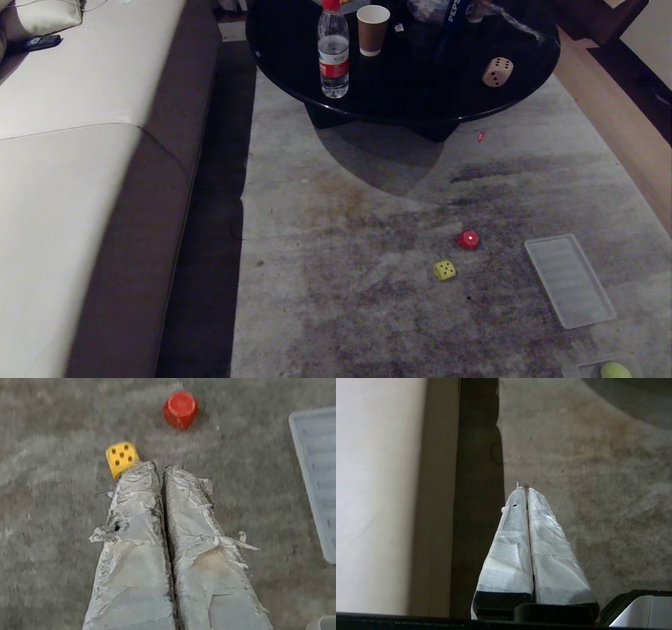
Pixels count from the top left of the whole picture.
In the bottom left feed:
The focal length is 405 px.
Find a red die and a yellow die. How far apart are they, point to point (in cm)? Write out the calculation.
Red die: pixel (180, 409), depth: about 68.9 cm
Yellow die: pixel (121, 457), depth: about 66.8 cm
Gap in the image plane: about 13.1 cm
Depth gap = 68.9 - 66.8 = 2.1 cm
Straight-line distance = sqrt(gap in the image plane^2 + depth gap^2) = sqrt(13.1^2 + 2.1^2) = 13.3 cm
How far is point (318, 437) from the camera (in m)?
0.709
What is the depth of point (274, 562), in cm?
65.3
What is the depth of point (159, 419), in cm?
73.9
